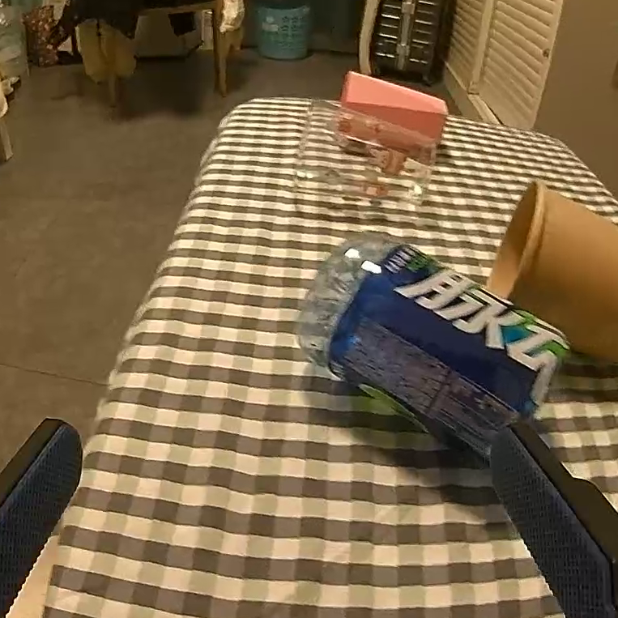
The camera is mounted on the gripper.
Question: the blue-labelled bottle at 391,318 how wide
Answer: approx. 0.06 m

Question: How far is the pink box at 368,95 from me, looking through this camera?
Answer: approx. 0.41 m

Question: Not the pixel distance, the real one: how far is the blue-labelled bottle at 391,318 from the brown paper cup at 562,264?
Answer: approx. 0.10 m

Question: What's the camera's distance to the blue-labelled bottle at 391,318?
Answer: approx. 0.19 m

